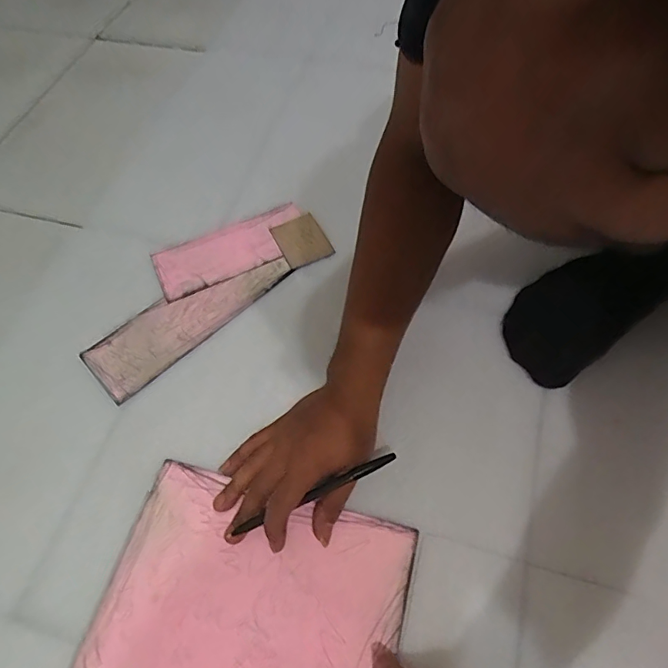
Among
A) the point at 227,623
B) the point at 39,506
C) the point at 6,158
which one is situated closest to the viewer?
the point at 227,623

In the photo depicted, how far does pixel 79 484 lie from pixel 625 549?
475 millimetres

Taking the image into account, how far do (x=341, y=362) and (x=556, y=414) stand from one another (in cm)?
21.2

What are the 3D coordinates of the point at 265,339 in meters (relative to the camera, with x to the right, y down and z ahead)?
(-0.073, 0.005, 0.521)

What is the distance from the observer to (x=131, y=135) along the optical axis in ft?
2.446

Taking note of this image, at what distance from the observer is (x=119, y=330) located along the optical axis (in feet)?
1.736

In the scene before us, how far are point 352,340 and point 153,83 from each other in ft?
1.964

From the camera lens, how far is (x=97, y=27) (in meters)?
0.885

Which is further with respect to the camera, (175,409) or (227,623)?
(175,409)

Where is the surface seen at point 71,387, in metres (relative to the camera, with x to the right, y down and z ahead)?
(-0.272, 0.055, 0.501)

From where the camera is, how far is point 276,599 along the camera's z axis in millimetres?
398

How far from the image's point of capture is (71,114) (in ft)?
2.386

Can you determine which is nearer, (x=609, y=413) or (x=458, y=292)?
(x=609, y=413)

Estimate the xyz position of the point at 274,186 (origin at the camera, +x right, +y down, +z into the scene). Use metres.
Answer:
(-0.078, -0.192, 0.633)

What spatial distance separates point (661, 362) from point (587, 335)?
71 millimetres

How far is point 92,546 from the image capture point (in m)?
0.420

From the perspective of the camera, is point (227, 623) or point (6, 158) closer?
point (227, 623)

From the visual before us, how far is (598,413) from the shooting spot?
460 millimetres

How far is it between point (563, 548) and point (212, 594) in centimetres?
29.4

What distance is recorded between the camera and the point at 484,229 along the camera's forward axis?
1.828 feet

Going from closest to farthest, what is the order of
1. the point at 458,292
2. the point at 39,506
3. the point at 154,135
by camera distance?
the point at 39,506 → the point at 458,292 → the point at 154,135

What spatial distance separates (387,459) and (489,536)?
10.8cm

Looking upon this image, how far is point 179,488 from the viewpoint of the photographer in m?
0.443
